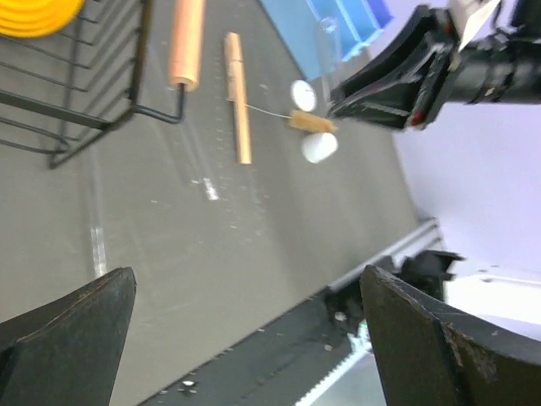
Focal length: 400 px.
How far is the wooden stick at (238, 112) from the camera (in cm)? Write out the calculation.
Actual size ≈ 17.9 cm
Edge pixels: (232, 32), (243, 163)
Apparent size = sqrt((243 - 232)^2 + (163 - 32)^2) = 131 px
Distance from the camera = focal length * actual size / apparent size = 400 * 17.9 / 131 = 54.7 cm
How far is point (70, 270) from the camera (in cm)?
37.2
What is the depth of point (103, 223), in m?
0.398
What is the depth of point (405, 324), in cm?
10.7
